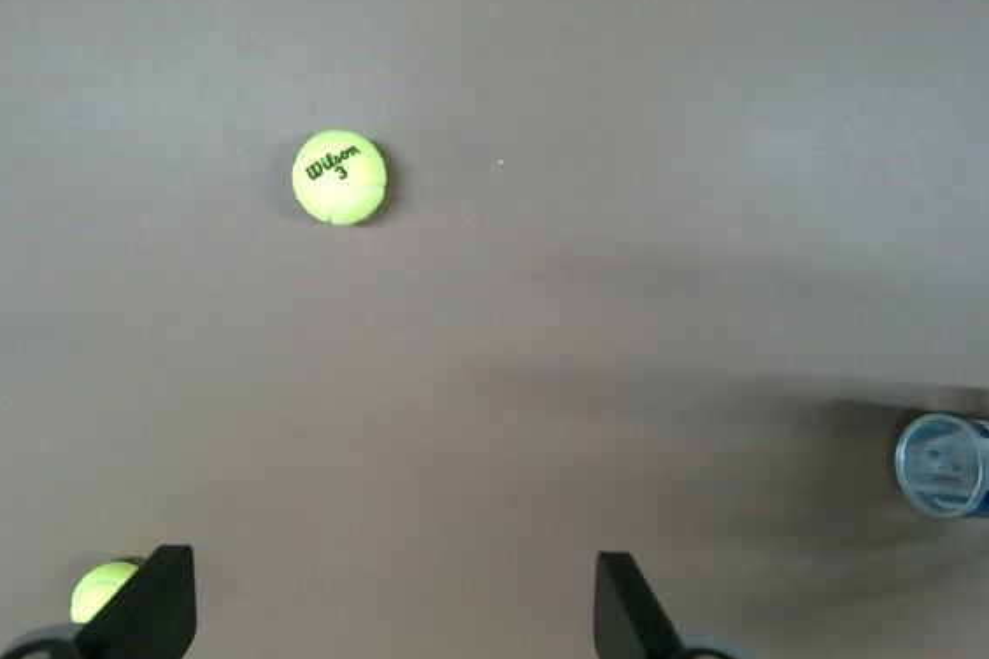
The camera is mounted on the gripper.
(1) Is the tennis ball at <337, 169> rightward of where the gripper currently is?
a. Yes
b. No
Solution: b
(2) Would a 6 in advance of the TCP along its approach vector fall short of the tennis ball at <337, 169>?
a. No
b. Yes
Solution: b
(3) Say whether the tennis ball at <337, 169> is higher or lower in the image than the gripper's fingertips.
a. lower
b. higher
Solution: b
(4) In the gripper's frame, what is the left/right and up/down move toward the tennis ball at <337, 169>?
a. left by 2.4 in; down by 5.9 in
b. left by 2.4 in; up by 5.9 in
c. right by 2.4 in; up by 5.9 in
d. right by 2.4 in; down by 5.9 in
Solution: b
